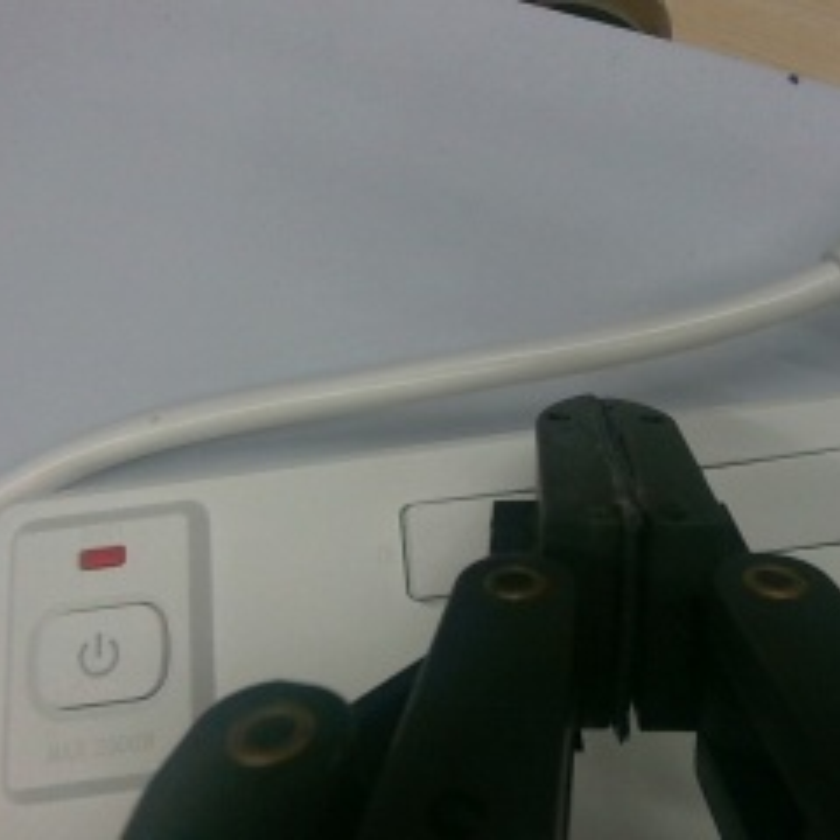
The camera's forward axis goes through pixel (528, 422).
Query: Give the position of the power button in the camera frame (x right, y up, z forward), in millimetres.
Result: (-60, -32, 107)
